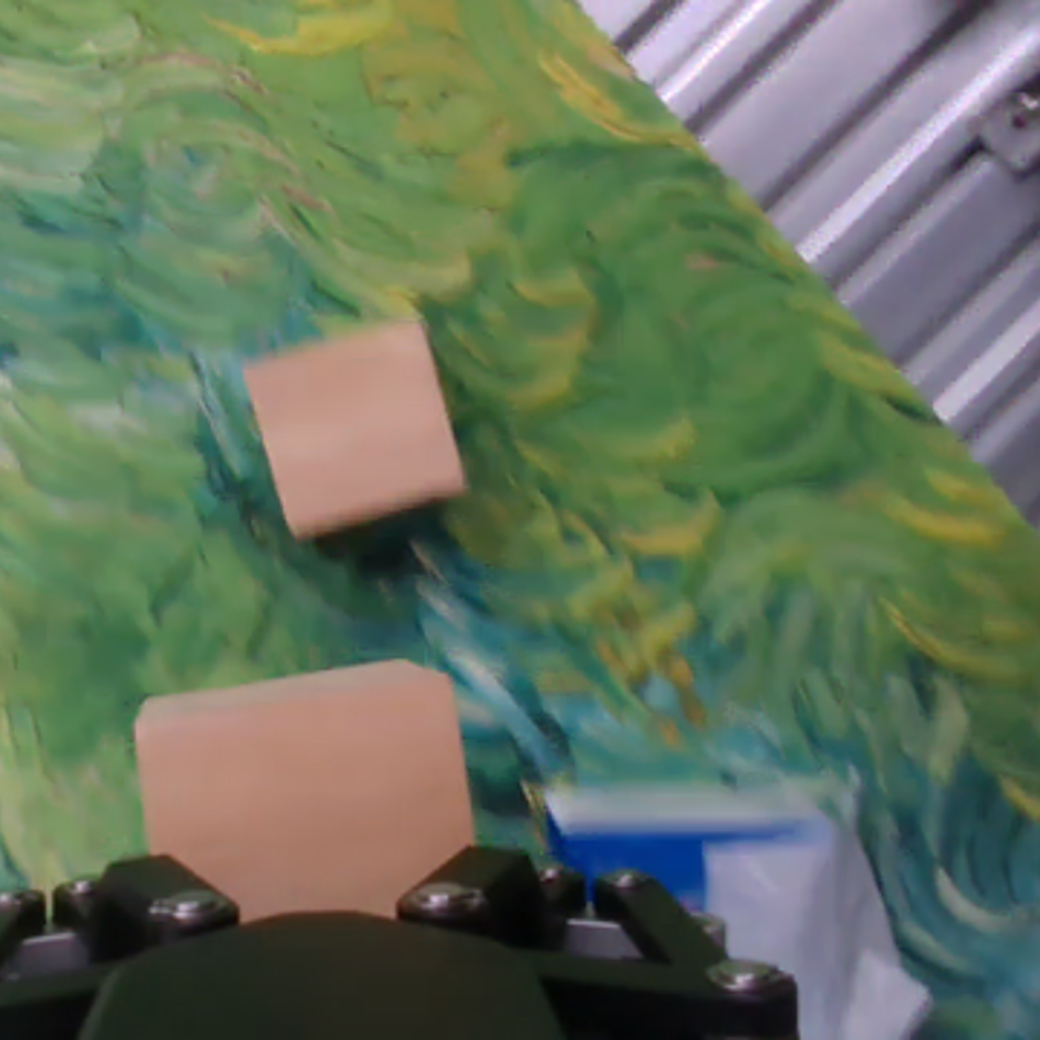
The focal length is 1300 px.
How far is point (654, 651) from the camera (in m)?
0.511
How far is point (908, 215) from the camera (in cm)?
51.2
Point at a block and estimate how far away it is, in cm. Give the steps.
Location: (362, 449)
Opposite edges: (331, 342), (381, 517)
Size in pixels = √((381 − 331)² + (517 − 342)²) = 182 px
Real size ≈ 6.1 cm
Depth = focal length × real size / size in pixels = 1300 × 6.1 / 182 = 43.6 cm
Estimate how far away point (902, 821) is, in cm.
51.8
